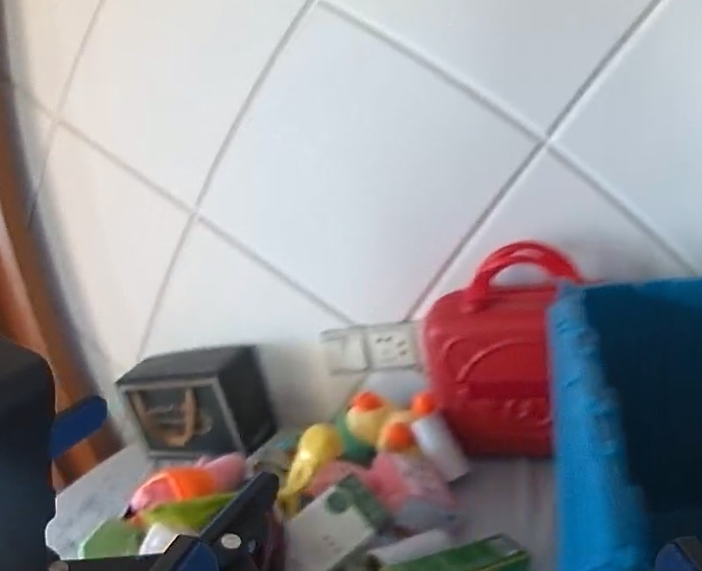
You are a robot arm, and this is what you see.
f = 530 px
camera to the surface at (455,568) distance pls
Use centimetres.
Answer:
around 45.9cm
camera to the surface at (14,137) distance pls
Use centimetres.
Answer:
around 98.8cm
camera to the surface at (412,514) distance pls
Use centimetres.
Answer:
around 57.9cm
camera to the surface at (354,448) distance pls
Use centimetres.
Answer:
around 75.4cm
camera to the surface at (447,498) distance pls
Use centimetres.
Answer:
around 61.8cm
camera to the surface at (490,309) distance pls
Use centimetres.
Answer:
around 68.6cm
